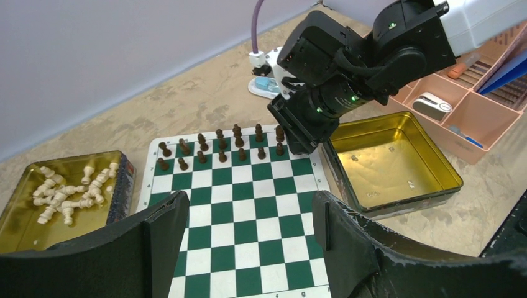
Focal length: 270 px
Query: The gold tin near (398, 178): still ahead of the fingertips after they advance 40 cm in the direction they face?
[A] Yes [B] No
Result: B
Query: Check whether the board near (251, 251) sits less than 70 cm away from the jaw tips.
[A] No [B] Yes
Result: B
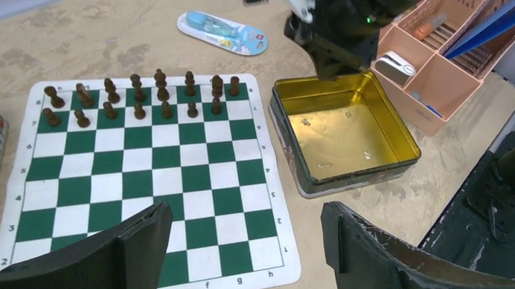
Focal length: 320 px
Query: The gold tin near (349, 143): still ahead of the fingertips after they advance 10 cm in the direction they face?
[A] Yes [B] No
Result: A
Query: Check whether the board near (92, 173) sits less than 20 cm away from the jaw tips.
[A] No [B] Yes
Result: A
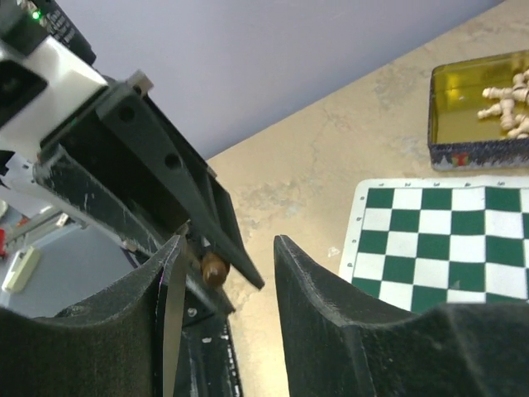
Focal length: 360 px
Query: The board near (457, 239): still ahead of the fingertips after they advance 11 cm in the direction they face?
[A] Yes [B] No
Result: A
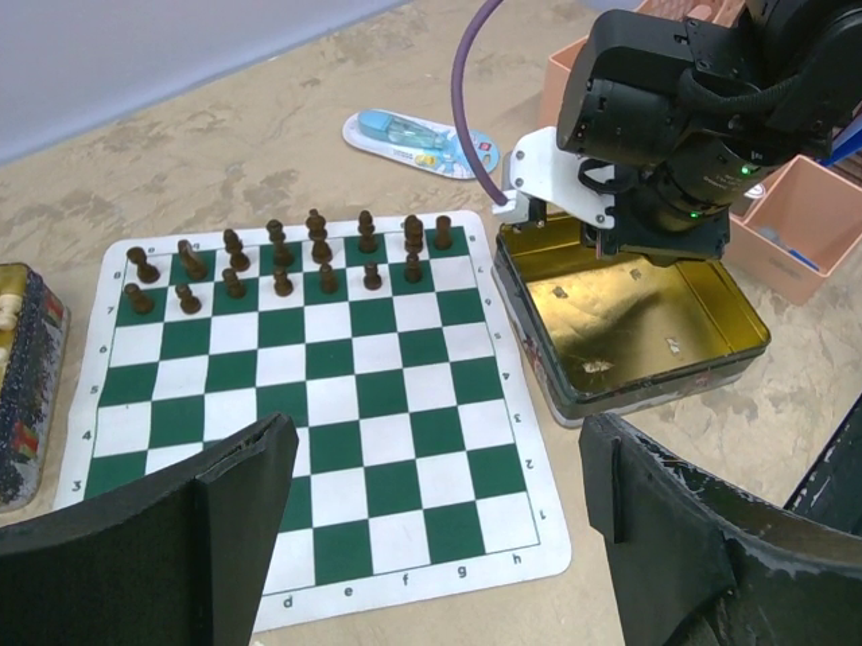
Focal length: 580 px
Query: The dark brown pawn near (140, 302): still ahead of the fingertips after they advance 10 cm in the direction they face?
[A] No [B] Yes
Result: B
